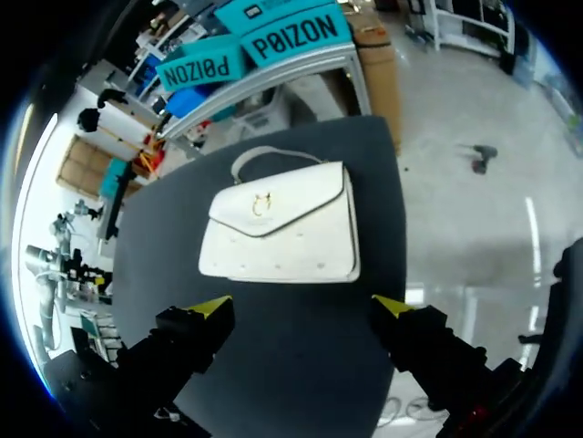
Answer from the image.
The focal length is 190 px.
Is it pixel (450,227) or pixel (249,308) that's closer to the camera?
Pixel (249,308), I think.
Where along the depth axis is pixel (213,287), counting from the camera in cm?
30 centimeters, roughly.
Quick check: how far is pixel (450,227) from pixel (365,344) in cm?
Just about 96 centimeters.
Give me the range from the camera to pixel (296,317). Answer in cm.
The depth is 23 centimeters.
